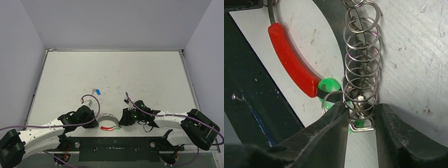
**Hey, which is nearer the camera, pixel (437,114) or pixel (287,70)?
[1] pixel (437,114)
[2] pixel (287,70)**
1

**Hey, which is nearer the camera, the red sleeve at (290,58) or pixel (327,15)?
[1] pixel (327,15)
[2] the red sleeve at (290,58)**
1

**Hey, which is nearer the camera, pixel (384,94) or pixel (446,90)?
[1] pixel (384,94)
[2] pixel (446,90)**
2

**At what distance from the camera does pixel (374,90) appear?
[1] 13.4 inches
[2] 5.8 inches
[3] 8.8 inches
[4] 3.8 inches**
2

**Checking: how far is pixel (368,74) from my camera right now?
[1] 5.7 inches
[2] 3.7 inches**
1

**What's the straight distance from pixel (437,114) over to pixel (327,15)?
[1] 2.0 inches
[2] 0.5 inches
[3] 4.1 inches
[4] 1.0 inches**
3

**how far between the red sleeve at (290,58) and pixel (374,90)
[1] 1.5 inches
[2] 5.4 inches
[3] 2.3 inches
[4] 3.5 inches**
4

